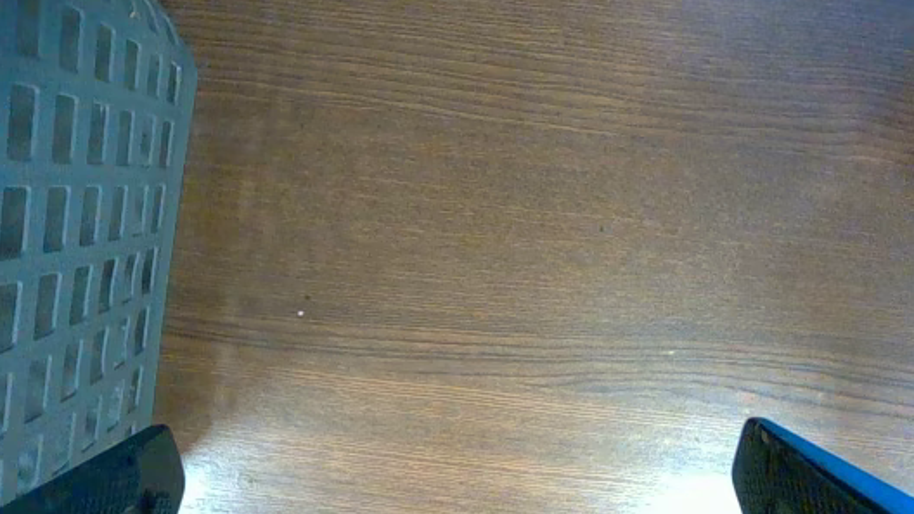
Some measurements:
What side-to-side motion aligns the claw with the grey basket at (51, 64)? Tell me briefly.
Answer:
15.8 cm left, approximately.
Along the approach axis only, how far from the fingertips to the grey basket? Tell me briefly.
Answer:
Approximately 15.3 cm.
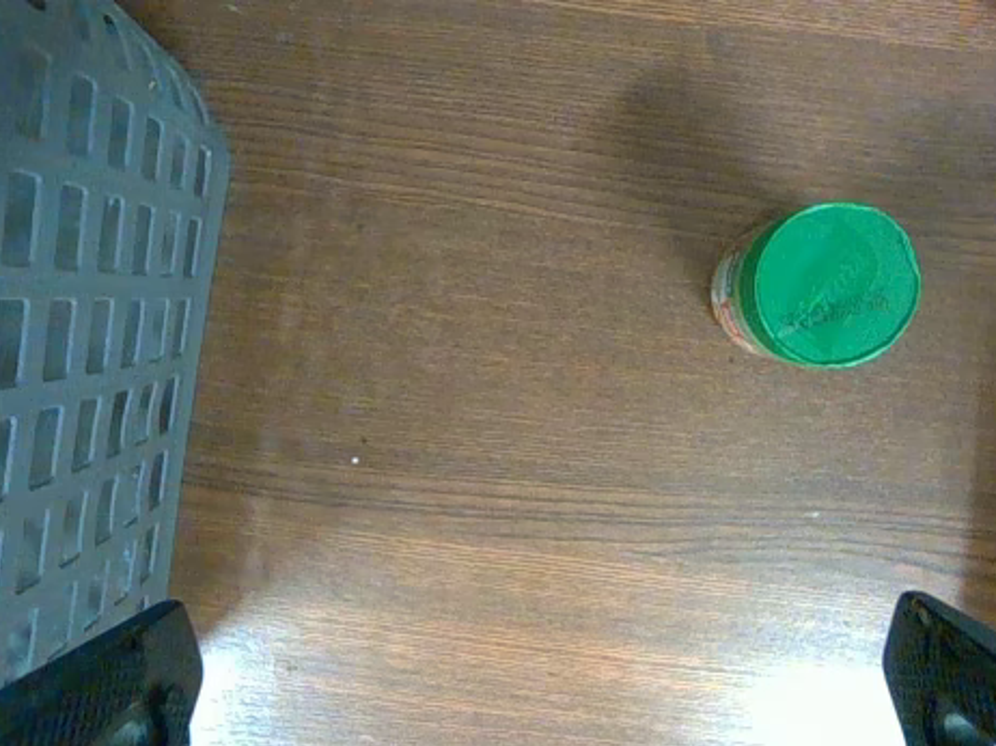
What side-to-side motion aligns the claw with the grey basket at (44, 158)? Tell me briefly.
Answer:
15.2 cm left, approximately.
Along the approach axis only, how far from the fingertips to the green lid? Tell me briefly.
Answer:
Approximately 19.9 cm.
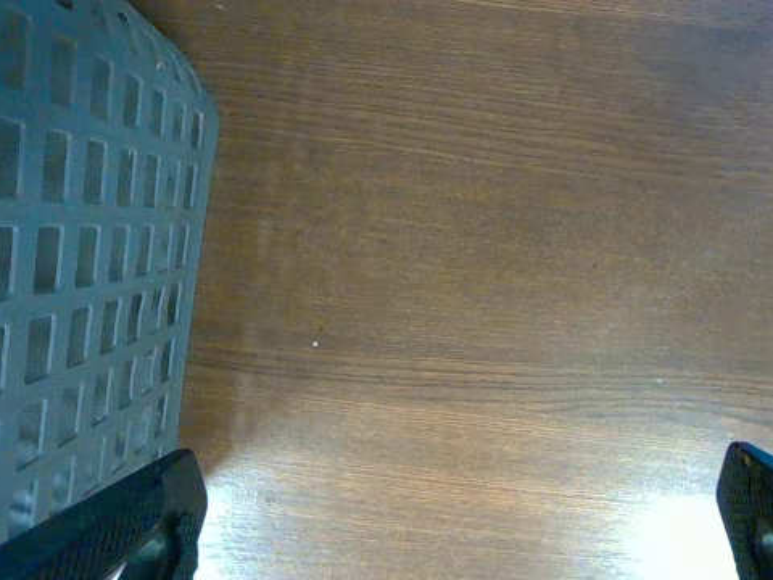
What side-to-side motion aligns the claw with the grey basket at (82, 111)? Tell me briefly.
Answer:
15.8 cm left, approximately.
Along the approach axis only, how far from the fingertips to the grey basket? Tell me briefly.
Answer:
Approximately 15.4 cm.
